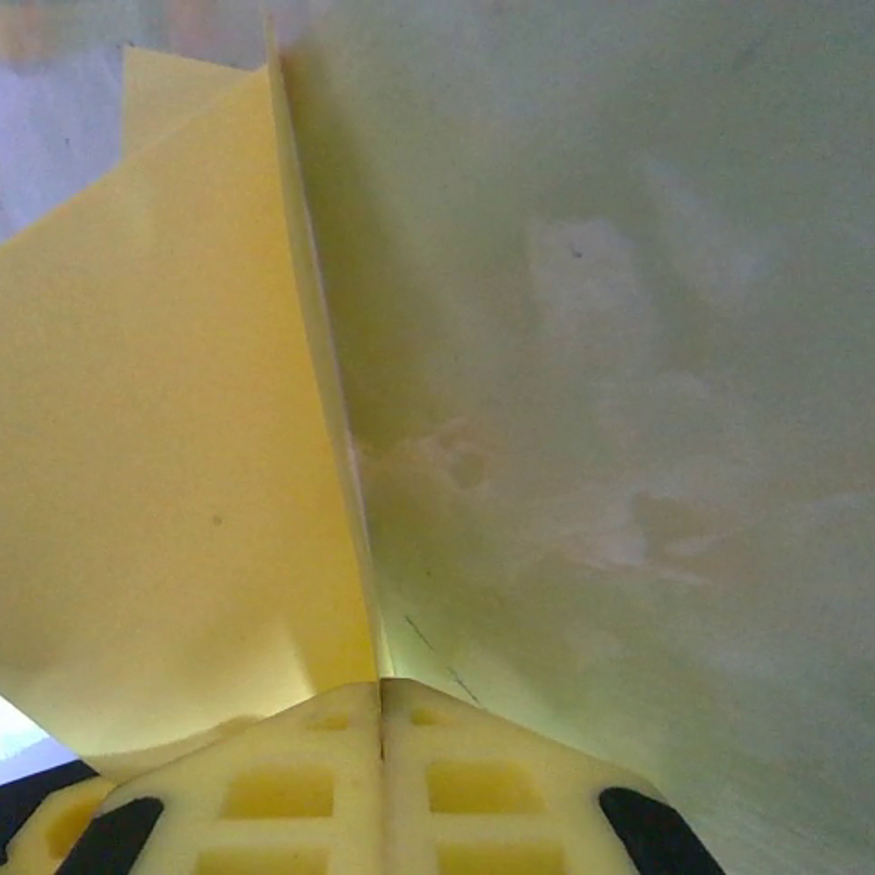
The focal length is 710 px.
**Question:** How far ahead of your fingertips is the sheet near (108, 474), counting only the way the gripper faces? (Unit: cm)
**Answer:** 2.4cm

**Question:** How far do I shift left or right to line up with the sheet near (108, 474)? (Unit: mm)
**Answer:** 40mm to the left

